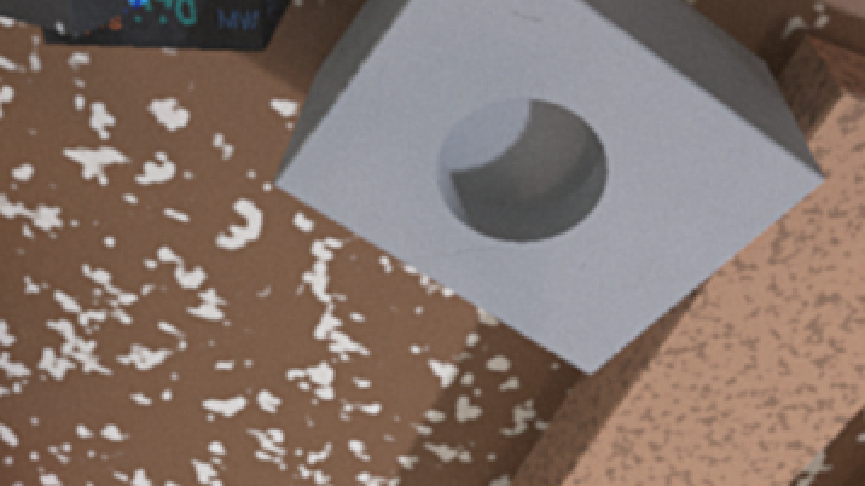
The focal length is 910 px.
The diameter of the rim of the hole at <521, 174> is 31 millimeters.
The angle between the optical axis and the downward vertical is 37 degrees.
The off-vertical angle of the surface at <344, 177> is 90 degrees.
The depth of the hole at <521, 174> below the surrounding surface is 12 millimeters.
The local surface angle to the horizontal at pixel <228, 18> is 0 degrees.
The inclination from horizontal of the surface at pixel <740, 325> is 0 degrees.
